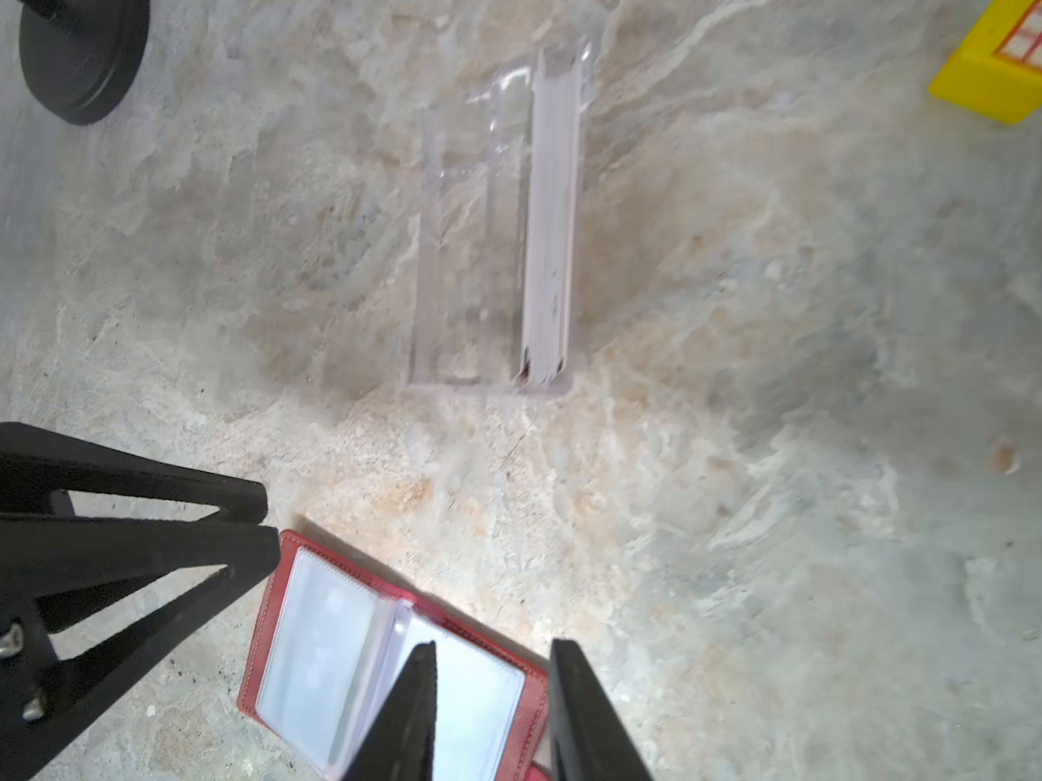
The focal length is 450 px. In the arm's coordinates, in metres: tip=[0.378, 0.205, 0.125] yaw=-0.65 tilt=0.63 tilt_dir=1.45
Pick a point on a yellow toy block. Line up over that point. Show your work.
Yellow toy block: pixel (1027, 70)
Going straight down, the gripper lands at: (575, 553)
Error right in the picture ≈ 0.143 m
Error up in the picture ≈ 0.151 m
Picture right, in the arm's axes = (cos(yaw), sin(yaw)) = (cos(-0.65), sin(-0.65)) = (0.796, -0.605)
Picture up, in the arm's axes = (-sin(yaw), cos(yaw)) = (0.605, 0.796)
Move = error right × picture right + error up × picture up = 0.143 × (0.796, -0.605) + 0.151 × (0.605, 0.796) = (0.205, 0.034) m
New position = tip + move = (0.378, 0.205) + (0.205, 0.034) = (0.583, 0.239) m
Distance to move = √(0.205² + 0.034²) = 0.208 m
Lined up already (within 0.02 m)? 0.208 ≥ 0.02, so no
